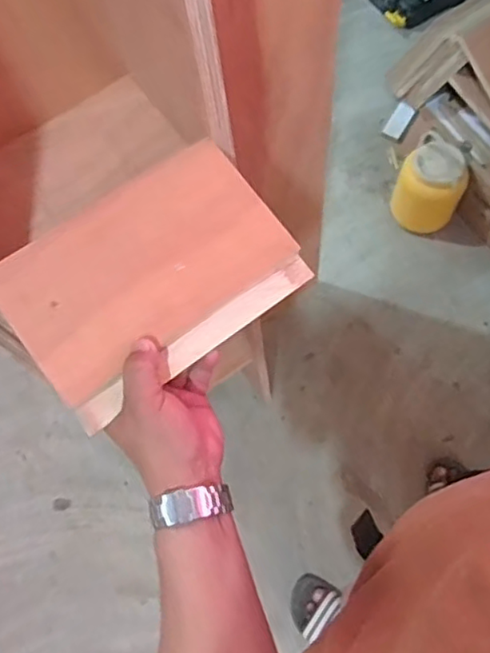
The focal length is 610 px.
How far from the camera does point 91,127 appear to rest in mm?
592

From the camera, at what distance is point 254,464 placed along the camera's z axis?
1.38 metres

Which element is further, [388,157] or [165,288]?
[388,157]

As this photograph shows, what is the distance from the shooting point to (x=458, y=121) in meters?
1.52

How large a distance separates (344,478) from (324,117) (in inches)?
31.10

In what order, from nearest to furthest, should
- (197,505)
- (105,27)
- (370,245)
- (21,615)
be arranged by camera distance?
(197,505) → (105,27) → (21,615) → (370,245)

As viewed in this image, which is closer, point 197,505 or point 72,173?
point 197,505

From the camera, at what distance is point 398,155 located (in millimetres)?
1591

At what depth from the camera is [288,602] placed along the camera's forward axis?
1.27 meters

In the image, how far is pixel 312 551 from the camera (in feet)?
4.27

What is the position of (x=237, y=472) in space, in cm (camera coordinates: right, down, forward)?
(-1.6, 32.5, 137.3)

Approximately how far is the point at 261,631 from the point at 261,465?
952mm

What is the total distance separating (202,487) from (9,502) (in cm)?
109.8

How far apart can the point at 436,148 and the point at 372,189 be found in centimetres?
24.9

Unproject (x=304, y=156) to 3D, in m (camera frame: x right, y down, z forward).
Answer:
(0.094, -0.270, 0.956)

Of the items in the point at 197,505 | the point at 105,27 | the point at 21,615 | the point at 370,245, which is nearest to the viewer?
the point at 197,505

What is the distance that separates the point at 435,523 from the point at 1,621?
4.101 ft

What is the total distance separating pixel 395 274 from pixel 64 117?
107.4 centimetres

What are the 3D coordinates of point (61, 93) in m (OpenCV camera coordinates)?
(-0.176, -0.223, 0.580)

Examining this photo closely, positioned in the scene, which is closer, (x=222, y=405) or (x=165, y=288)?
(x=165, y=288)

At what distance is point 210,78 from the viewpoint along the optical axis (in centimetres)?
44.2

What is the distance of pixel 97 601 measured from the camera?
133.0 centimetres

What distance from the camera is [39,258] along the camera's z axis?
47.4cm
